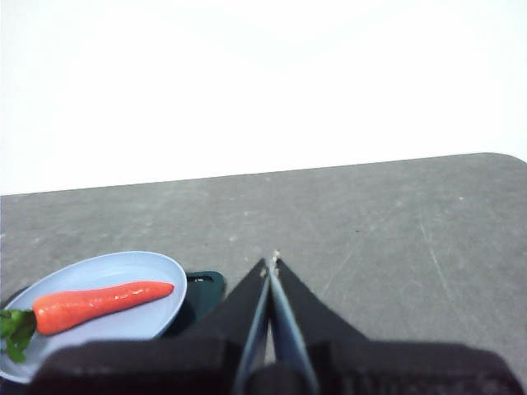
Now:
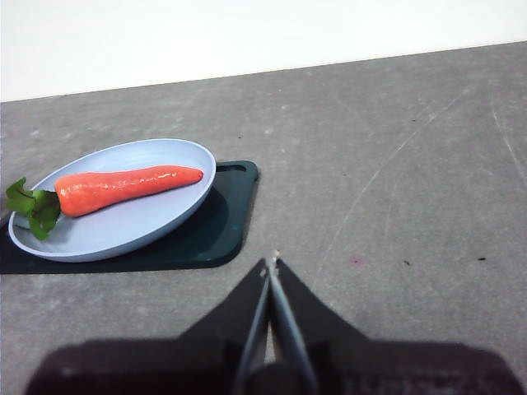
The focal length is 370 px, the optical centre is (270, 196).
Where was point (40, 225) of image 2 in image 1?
[15, 344]
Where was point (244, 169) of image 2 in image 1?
[211, 280]
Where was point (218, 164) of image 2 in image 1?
[188, 275]
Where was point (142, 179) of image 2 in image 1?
[116, 297]
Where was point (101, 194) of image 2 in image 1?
[78, 313]
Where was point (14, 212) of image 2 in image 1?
out of view
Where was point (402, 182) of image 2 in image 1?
[349, 293]
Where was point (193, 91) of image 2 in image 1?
[161, 193]
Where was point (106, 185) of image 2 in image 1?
[83, 304]
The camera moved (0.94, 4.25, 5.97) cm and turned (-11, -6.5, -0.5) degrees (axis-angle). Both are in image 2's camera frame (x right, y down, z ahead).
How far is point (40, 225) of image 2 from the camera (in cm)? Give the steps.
In image 1: (15, 344)
Lens distortion: small
Corrected for the turn = (15, 344) rotated by (11, 6.5, 0.5) degrees = (83, 258)
Disparity in x = 83 - 40 = 43 px
Pixels from centre = 83 - 270 = -187 px
Depth = (focal length * move right - pixels from centre * move ahead) / disparity = (370 * 0.94 - (-187) * 5.97) / 43 = (347.8 - (-1116.39)) / 43 = 1464.19 / 43 = 34.1 cm
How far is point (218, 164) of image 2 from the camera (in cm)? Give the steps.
In image 1: (188, 275)
Lens distortion: small
Corrected for the turn = (188, 275) rotated by (11, 6.5, 0.5) degrees = (232, 201)
Disparity in y = 201 - 164 = 37 px
Pixels from centre = 201 - 196 = 5 px
Depth = (focal length * move down - pixels from centre * move ahead) / disparity = (370 * 4.25 - 5 * 5.97) / 37 = (1572.5 - 29.85) / 37 = 1542.65 / 37 = 41.7 cm
